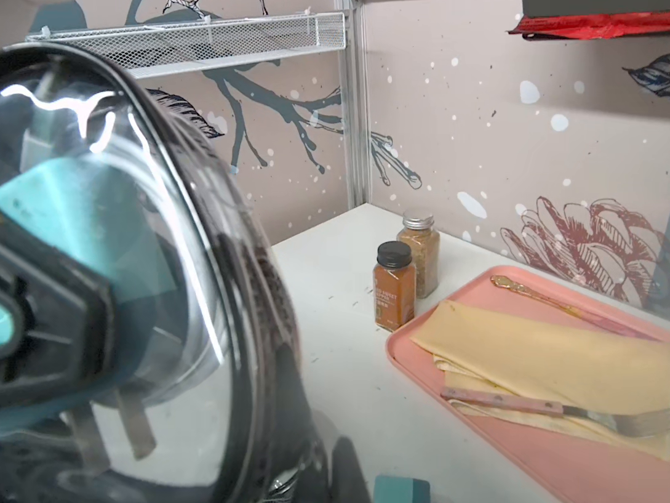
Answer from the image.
the camera and the point at x=341, y=478 more than 40 millimetres apart?
A. Yes
B. No

A

how much farther is the point at x=371, y=64 compared to the point at x=403, y=476
A. 737 millimetres
B. 231 millimetres
C. 412 millimetres

C

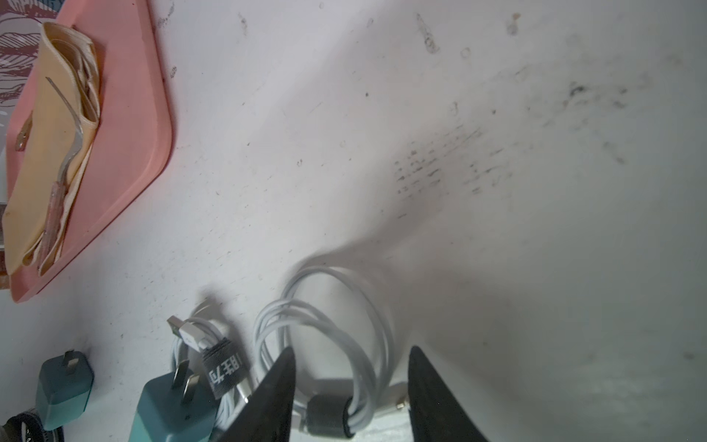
the camera and the point at x=305, y=264 more than 74 millimetres apart?
A. No
B. Yes

B

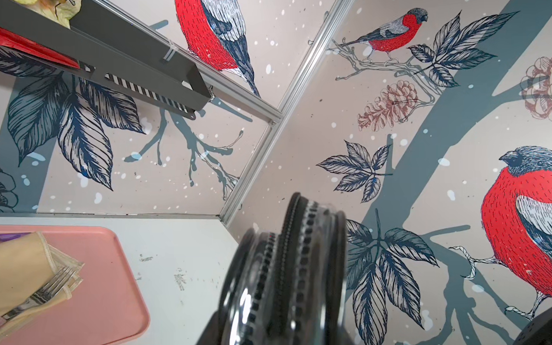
the camera and the point at x=411, y=109 more than 400 millimetres apart?
A. Yes
B. No

A

